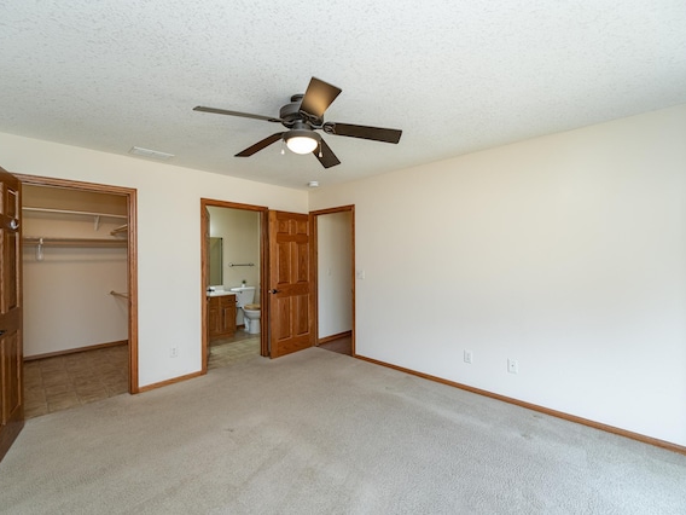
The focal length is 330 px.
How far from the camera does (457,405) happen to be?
3076mm

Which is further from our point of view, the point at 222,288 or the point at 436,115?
the point at 222,288

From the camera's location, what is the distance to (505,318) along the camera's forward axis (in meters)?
3.17

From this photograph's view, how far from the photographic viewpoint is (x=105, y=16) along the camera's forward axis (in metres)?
1.40

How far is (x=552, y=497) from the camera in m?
1.92

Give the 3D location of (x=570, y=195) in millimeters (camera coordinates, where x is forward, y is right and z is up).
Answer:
(2795, 1901, 520)

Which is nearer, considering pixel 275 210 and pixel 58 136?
pixel 58 136

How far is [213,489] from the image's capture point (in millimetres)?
1950

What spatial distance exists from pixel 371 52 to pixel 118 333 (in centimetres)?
548

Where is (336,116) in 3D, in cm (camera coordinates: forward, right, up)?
(243, -5, 104)

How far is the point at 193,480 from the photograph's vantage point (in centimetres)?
202

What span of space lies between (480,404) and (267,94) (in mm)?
3150

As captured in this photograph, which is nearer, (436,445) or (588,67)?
(588,67)

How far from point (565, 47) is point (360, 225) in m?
2.93

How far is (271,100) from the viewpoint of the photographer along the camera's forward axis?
85.1 inches

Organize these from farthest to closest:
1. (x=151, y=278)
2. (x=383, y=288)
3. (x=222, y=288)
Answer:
(x=222, y=288) → (x=383, y=288) → (x=151, y=278)

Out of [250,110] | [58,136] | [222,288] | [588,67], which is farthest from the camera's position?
[222,288]

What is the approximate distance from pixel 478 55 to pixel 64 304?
575 centimetres

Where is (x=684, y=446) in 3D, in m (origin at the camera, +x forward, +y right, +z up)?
(2.35, 2.38, -1.32)

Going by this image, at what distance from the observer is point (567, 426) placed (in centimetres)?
270

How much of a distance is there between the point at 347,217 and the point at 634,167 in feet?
12.4

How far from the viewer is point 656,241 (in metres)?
2.45

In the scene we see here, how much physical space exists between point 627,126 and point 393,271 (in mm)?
2460
